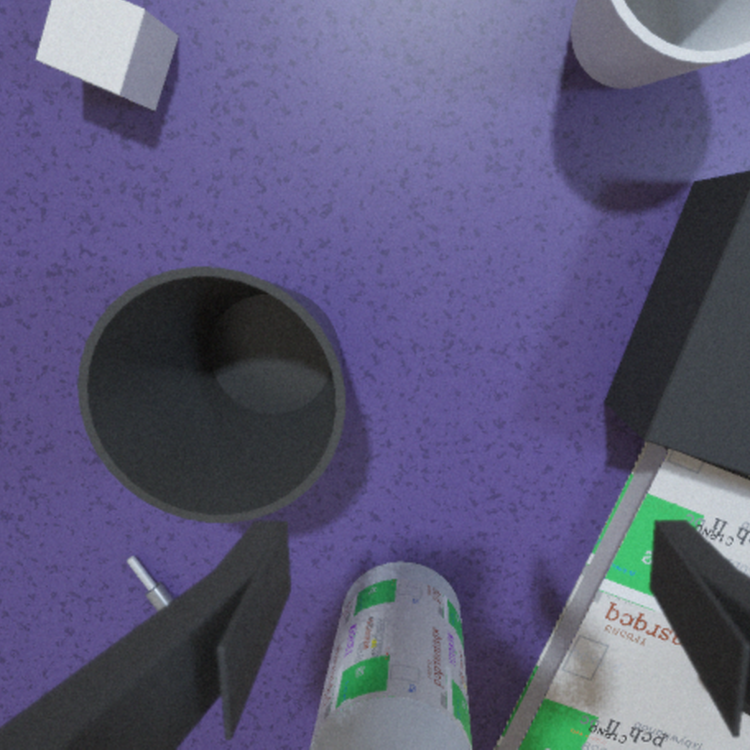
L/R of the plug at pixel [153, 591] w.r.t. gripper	Left.
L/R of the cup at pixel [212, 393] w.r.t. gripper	Left.
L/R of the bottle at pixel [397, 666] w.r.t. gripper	Left.
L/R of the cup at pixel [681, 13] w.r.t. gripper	Right.
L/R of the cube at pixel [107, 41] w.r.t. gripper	Left.
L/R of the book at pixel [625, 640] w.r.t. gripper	Right.
